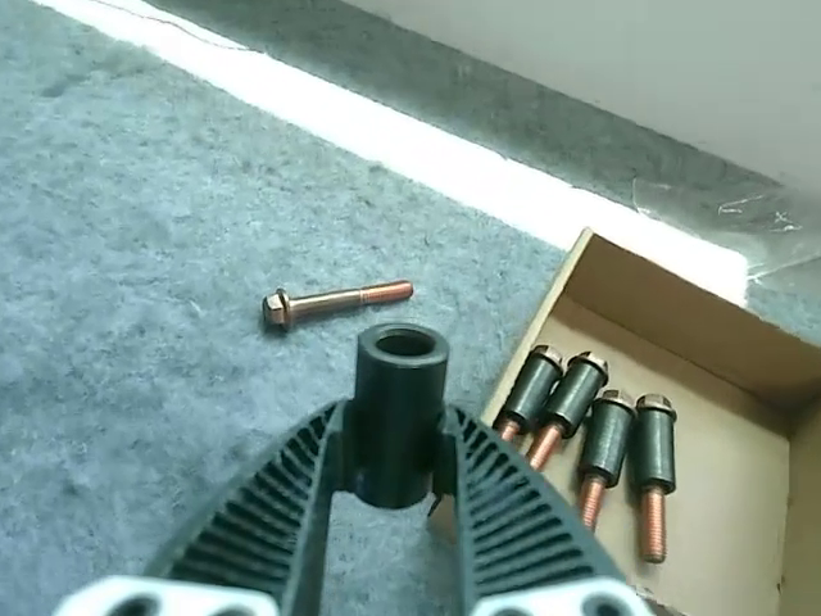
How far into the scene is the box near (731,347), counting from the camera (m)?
The camera is 0.296m from the box near (731,347).
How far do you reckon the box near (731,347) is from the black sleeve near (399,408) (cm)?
Estimated: 24.1cm.
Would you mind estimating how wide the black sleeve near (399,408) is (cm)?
That'd be about 1.8cm.
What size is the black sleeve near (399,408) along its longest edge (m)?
Best guess, 0.041m.
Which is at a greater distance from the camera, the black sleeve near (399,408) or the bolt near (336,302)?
That would be the bolt.
